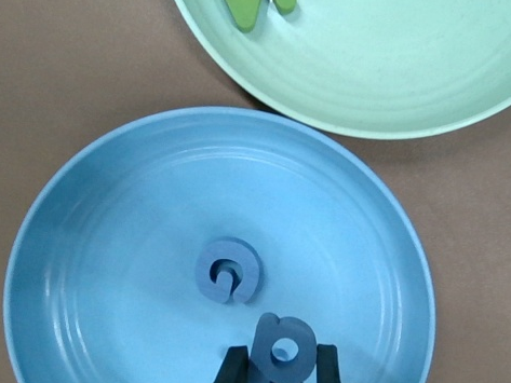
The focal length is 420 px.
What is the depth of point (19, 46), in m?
0.200
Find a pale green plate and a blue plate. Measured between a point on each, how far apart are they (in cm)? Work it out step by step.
Pale green plate: pixel (397, 45), depth ≈ 19.7 cm
Blue plate: pixel (110, 324), depth ≈ 21.1 cm
Gap across the image ≈ 19.7 cm
Depth gap = 21.1 - 19.7 = 1.4 cm
Straight-line distance = sqrt(gap across the image^2 + depth gap^2) = sqrt(19.7^2 + 1.4^2) = 19.7 cm
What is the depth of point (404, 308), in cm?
20.3
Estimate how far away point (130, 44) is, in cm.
20.0
